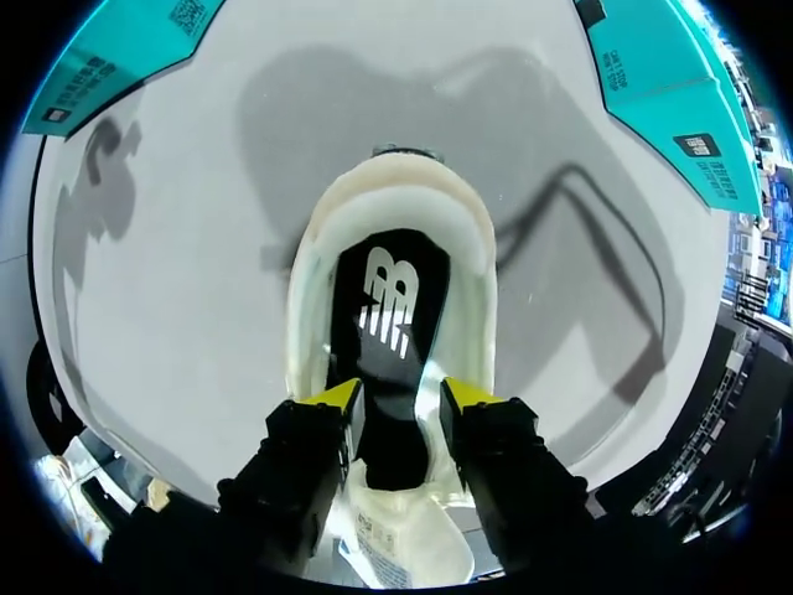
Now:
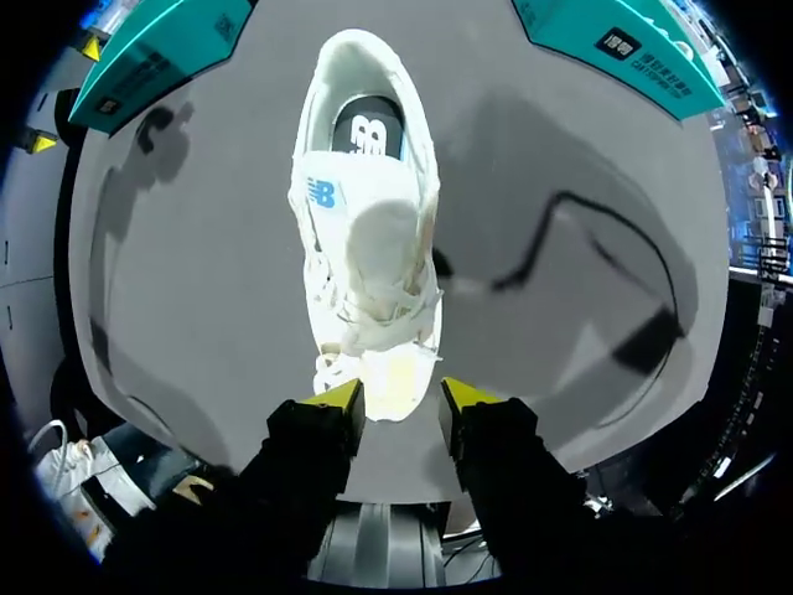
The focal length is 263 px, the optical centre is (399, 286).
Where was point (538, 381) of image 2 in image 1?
hidden
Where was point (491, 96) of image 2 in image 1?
[552, 192]
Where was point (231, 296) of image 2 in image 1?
[211, 398]
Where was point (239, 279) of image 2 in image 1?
[218, 386]
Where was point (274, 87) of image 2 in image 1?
[242, 121]
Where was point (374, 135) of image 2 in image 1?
[399, 293]
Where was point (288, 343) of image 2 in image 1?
hidden
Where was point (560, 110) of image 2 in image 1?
[617, 216]
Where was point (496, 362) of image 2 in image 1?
hidden
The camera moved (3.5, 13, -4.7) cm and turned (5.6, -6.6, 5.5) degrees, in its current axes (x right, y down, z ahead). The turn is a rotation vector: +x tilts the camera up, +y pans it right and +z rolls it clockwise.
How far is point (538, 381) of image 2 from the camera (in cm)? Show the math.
Match in image 1: hidden, so can't triangulate
Depth ≈ 24.7 cm
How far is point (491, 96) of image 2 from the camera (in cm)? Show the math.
Match in image 1: (552, 192)
Lens distortion: too large to triangulate
Depth ≈ 20.8 cm
